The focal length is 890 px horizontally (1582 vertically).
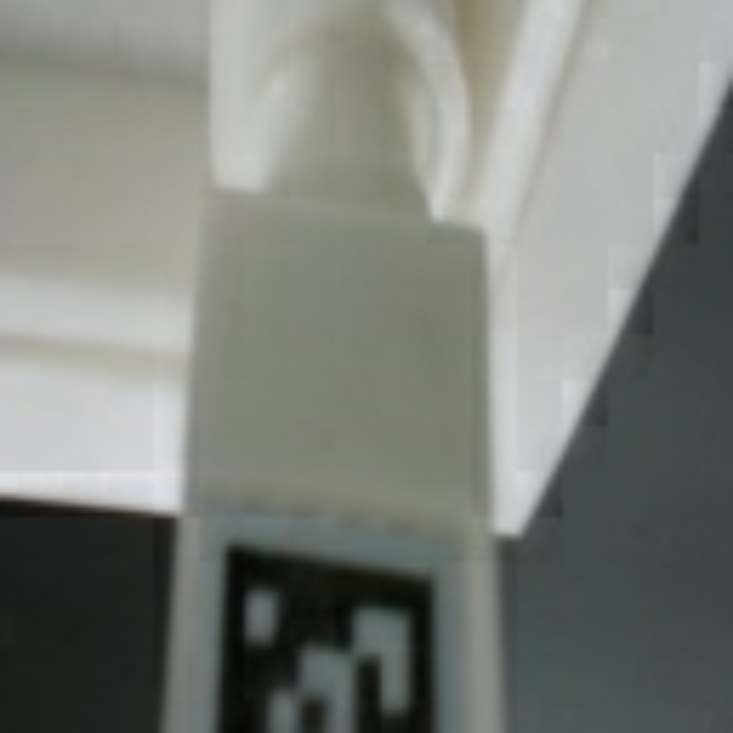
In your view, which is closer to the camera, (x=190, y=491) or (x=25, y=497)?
(x=190, y=491)

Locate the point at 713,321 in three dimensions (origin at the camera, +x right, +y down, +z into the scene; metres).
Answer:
(0.070, -0.005, 0.188)

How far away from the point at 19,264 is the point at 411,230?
60 millimetres

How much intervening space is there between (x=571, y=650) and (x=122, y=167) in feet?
0.524

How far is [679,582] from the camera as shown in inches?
9.33

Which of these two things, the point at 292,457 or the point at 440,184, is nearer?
the point at 292,457

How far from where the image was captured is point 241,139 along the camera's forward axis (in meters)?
0.109

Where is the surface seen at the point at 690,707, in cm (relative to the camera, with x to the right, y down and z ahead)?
(9.4, 5.6, 27.3)

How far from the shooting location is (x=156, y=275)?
12.9 cm

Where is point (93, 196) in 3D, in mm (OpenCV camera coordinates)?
(-41, -14, 131)

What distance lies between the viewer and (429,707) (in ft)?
0.280

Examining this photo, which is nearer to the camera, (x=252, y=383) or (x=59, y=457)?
(x=252, y=383)

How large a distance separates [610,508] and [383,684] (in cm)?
14.4

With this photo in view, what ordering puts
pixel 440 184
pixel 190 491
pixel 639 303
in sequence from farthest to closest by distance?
pixel 639 303, pixel 440 184, pixel 190 491

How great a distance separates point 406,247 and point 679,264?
0.327 ft

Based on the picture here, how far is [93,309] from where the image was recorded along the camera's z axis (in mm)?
127

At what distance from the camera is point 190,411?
0.090 m

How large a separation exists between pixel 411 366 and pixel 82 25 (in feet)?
0.231

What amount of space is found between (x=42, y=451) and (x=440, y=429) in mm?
74

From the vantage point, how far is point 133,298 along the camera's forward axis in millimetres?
127

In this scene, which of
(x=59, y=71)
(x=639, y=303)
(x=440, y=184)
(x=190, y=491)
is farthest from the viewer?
(x=639, y=303)

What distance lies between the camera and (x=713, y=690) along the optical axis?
0.269 m

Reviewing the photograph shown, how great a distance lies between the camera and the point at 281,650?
0.085 m
